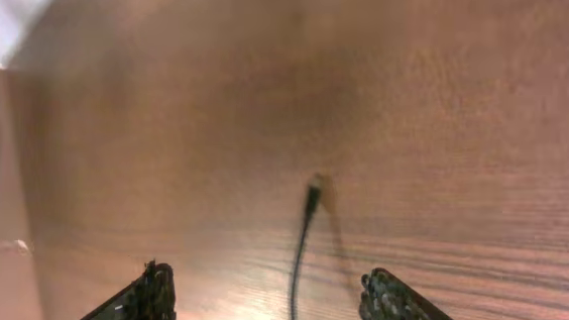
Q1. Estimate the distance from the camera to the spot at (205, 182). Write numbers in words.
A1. Thirty-two centimetres

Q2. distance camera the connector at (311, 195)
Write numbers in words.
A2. Twenty-four centimetres

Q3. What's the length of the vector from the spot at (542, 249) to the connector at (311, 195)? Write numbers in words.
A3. Thirteen centimetres

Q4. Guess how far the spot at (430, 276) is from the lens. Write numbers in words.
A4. Nineteen centimetres

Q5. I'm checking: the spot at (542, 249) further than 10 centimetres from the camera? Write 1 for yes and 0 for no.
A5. 1

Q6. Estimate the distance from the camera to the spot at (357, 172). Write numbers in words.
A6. Twenty-two centimetres

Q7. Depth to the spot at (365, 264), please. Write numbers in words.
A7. Twenty-two centimetres

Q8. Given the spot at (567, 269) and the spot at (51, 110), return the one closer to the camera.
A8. The spot at (567, 269)

